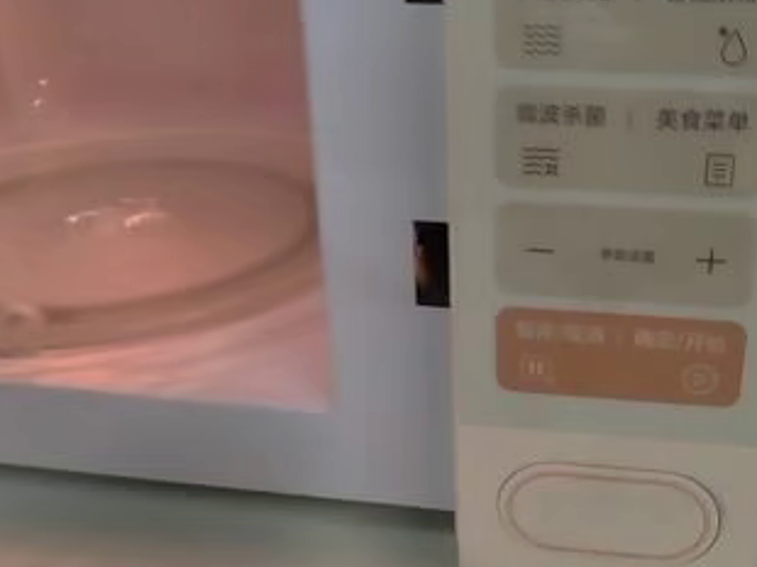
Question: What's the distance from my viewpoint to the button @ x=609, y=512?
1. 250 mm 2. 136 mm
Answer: 1

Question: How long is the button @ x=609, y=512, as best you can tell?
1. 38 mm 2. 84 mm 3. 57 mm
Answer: 3

